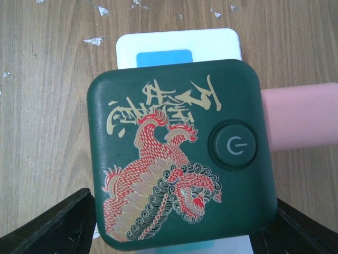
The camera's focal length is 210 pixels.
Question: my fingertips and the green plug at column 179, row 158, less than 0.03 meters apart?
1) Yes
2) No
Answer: 2

